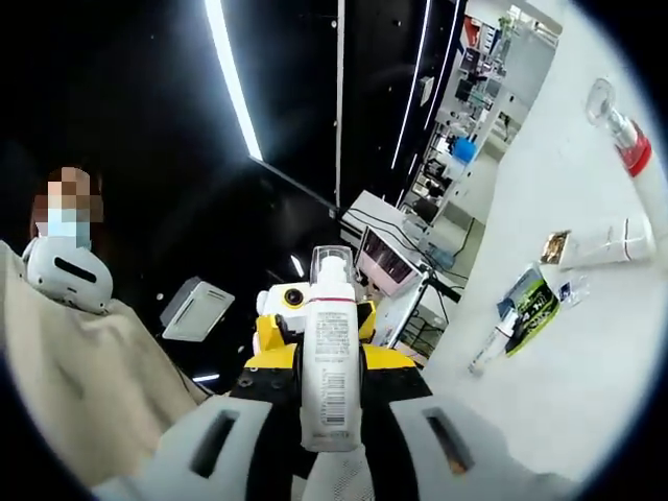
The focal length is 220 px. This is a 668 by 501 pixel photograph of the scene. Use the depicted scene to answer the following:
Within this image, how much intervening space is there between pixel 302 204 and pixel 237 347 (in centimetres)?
442.7

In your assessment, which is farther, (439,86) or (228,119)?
(439,86)

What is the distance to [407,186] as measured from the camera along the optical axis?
5896 mm

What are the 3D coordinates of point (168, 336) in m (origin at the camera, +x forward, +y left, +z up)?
(2.036, 2.064, -1.093)

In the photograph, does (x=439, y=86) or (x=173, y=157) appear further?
(x=439, y=86)

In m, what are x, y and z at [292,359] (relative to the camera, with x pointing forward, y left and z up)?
(0.089, 0.018, -0.049)

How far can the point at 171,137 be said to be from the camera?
4.038ft

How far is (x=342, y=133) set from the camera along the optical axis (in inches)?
126.09

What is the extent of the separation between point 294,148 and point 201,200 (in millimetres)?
1422

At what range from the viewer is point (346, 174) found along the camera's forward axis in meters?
4.12

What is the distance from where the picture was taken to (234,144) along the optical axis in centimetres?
179.5

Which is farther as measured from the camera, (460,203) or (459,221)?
(459,221)

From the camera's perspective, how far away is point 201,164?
1.64m

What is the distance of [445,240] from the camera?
341.2 centimetres

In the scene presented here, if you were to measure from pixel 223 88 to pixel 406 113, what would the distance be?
429.2cm

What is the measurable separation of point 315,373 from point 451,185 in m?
3.62

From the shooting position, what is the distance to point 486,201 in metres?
2.29

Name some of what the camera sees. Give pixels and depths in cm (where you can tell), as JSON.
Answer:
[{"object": "white bottle", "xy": [331, 365], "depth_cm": 9.5}, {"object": "table", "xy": [585, 343]}, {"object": "beige garment", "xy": [84, 365]}]
